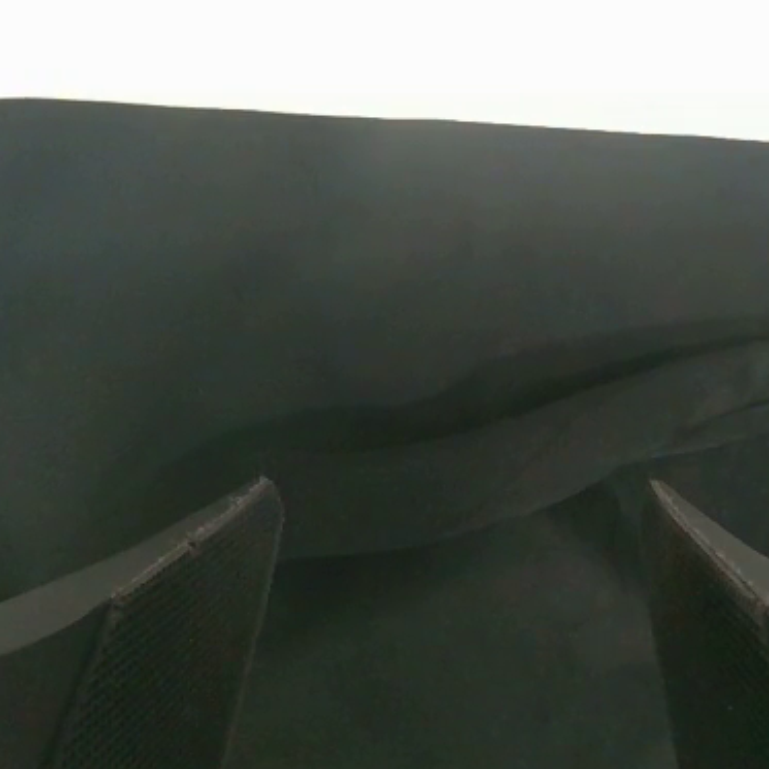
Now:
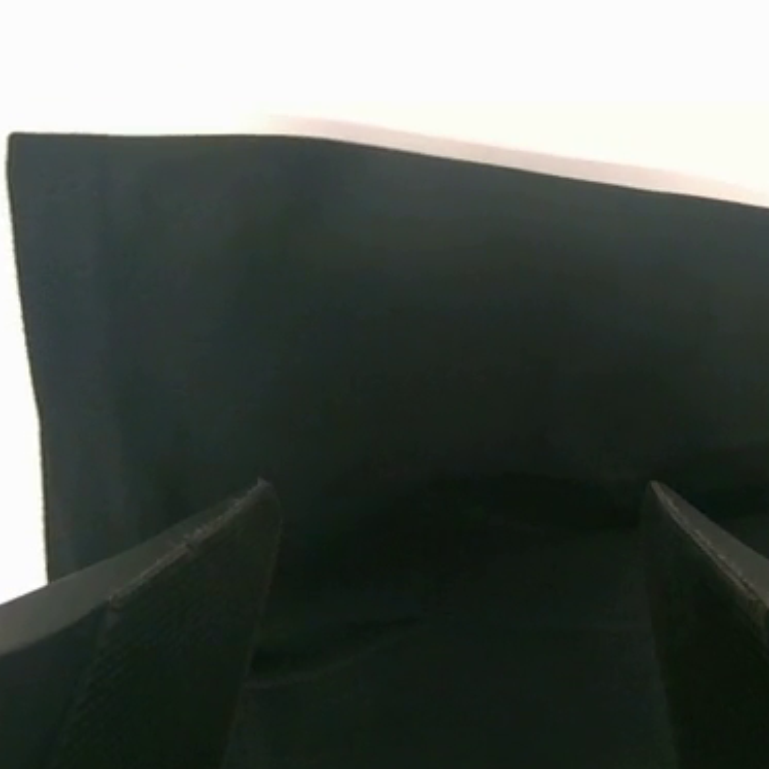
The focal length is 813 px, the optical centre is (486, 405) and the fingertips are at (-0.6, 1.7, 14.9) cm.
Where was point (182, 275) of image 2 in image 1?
out of view
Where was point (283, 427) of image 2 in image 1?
[57, 409]
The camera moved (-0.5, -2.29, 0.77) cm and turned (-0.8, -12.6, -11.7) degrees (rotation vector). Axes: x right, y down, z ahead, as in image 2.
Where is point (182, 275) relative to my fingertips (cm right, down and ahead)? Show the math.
In image 1: out of view, so can't triangulate
Depth ≈ 17.8 cm
Right of the camera = (x - centre x) · depth / focal length = (182 - 486) · 17.8 / 813 = -6.7 cm
Down from the camera = (y - centre y) · depth / focal length = (275 - 405) · 17.8 / 813 = -2.8 cm
Offset = (right, down, depth) - fingertips = (-6.7, -2.8, 17.8) - (-0.6, 1.7, 14.9) = (-6.1, -4.5, 2.9) cm
Is that point where the fingertips would close? no
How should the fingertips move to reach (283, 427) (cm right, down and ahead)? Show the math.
In image 1: (57, 409)
Lens distortion: small
Without the rotation = (57, 409) rotated by (0.8, 12.6, 11.7) degrees = (272, 335)
Disparity in y = 335 - 427 = -92 px
Pixels from centre = 335 - 405 = -70 px
Depth = (focal length · move down - pixels from centre · move ahead) / disparity = (813 · (-2.29) - (-70) · 0.77) / (-92) = (-1861.77 - (-53.9)) / (-92) = -1807.87 / (-92) = 19.7 cm
Right of the camera = (x - centre x) · depth / focal length = (283 - 486) · 19.7 / 813 = -4.9 cm
Down from the camera = (y - centre y) · depth / focal length = (427 - 405) · 19.7 / 813 = 0.5 cm
Offset = (right, down, depth) - fingertips = (-4.9, 0.5, 19.7) - (-0.6, 1.7, 14.9) = (-4.3, -1.2, 4.8) cm
Is that point where the fingertips would close? no
